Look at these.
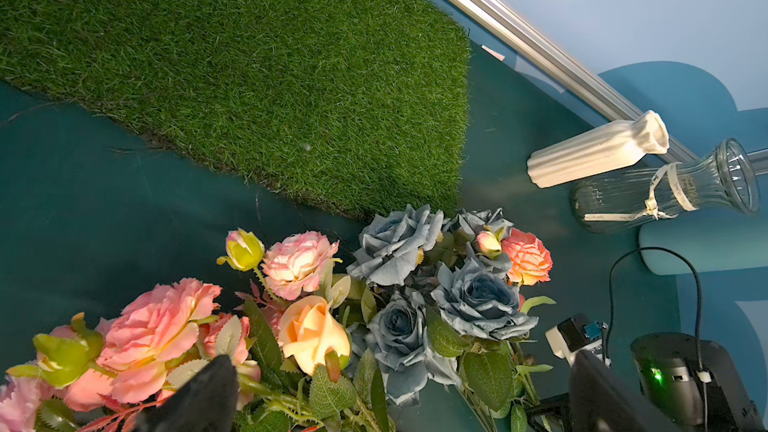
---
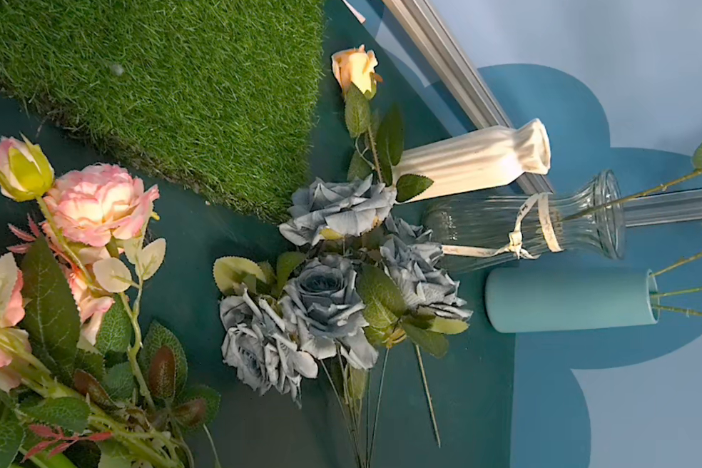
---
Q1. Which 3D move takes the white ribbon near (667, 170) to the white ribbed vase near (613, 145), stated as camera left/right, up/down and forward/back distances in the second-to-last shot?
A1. 104 millimetres left; 29 millimetres up; 46 millimetres back

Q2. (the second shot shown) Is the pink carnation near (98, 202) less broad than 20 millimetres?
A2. No

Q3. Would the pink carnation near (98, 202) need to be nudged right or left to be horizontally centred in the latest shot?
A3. Right

